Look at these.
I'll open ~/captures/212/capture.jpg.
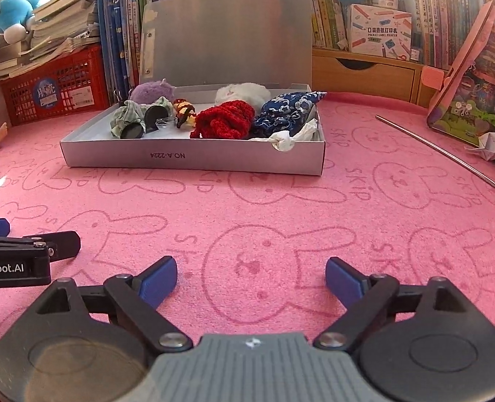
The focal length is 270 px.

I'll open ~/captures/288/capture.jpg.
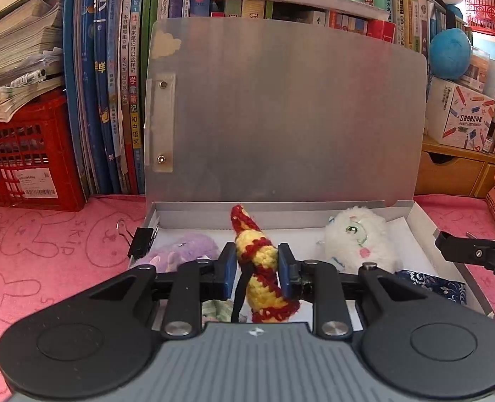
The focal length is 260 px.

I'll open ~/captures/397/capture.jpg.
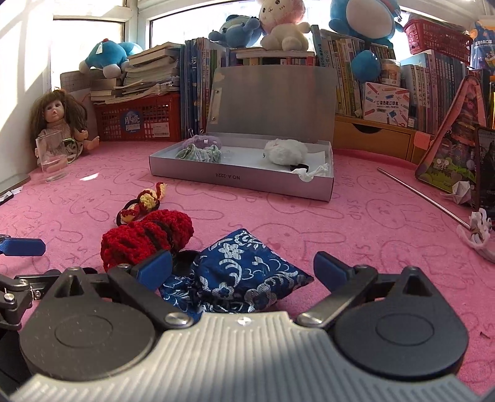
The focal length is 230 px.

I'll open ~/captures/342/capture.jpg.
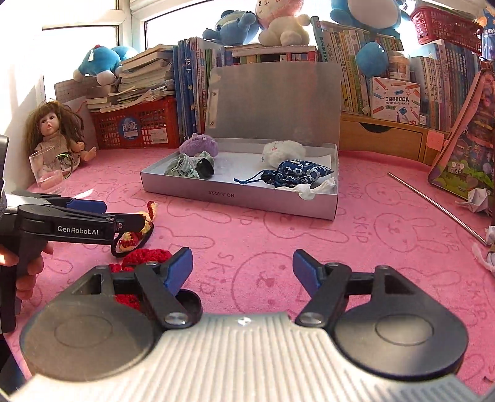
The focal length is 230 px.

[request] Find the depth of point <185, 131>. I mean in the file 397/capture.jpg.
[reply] Measured from the camera, point <185, 131> is 62.8 cm away.
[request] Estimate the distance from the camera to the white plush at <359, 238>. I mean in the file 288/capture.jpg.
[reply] The estimated depth of the white plush at <359, 238> from the camera is 21.4 cm.
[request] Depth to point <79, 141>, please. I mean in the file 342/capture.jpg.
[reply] Seen from the camera, point <79, 141> lies at a depth of 49.5 cm.
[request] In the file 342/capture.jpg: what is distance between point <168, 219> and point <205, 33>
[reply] Between point <168, 219> and point <205, 33>, the distance is 51.3 cm.
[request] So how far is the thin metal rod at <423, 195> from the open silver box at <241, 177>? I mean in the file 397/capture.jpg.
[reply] The 3D distance between the thin metal rod at <423, 195> and the open silver box at <241, 177> comes to 31.5 cm.
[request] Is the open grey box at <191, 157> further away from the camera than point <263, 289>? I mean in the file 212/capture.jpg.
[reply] yes
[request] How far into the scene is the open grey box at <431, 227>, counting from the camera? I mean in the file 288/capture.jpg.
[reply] The scene depth at the open grey box at <431, 227> is 24.3 cm.
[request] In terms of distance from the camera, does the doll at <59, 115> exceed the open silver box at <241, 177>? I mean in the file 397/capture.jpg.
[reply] yes
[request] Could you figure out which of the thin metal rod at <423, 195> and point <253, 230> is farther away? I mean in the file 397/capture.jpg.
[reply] In terms of distance to the camera, between the thin metal rod at <423, 195> and point <253, 230> the larger belongs to the thin metal rod at <423, 195>.
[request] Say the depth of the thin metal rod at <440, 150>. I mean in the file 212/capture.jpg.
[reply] The distance from the camera to the thin metal rod at <440, 150> is 28.8 cm.
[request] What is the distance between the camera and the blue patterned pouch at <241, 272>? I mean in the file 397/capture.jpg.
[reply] The blue patterned pouch at <241, 272> appears at a camera distance of 14.1 cm.
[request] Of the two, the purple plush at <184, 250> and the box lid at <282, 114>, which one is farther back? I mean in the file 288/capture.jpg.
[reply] Of the purple plush at <184, 250> and the box lid at <282, 114>, the more remote from the camera is the box lid.
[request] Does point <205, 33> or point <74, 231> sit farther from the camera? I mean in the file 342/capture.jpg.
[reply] Of the pair point <205, 33> and point <74, 231>, the one farther out is point <205, 33>.
